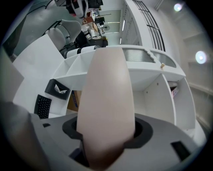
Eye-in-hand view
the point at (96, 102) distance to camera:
6 cm
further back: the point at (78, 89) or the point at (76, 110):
the point at (76, 110)
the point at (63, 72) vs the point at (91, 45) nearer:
the point at (63, 72)
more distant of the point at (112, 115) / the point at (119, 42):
the point at (119, 42)
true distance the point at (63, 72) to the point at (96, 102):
64 cm
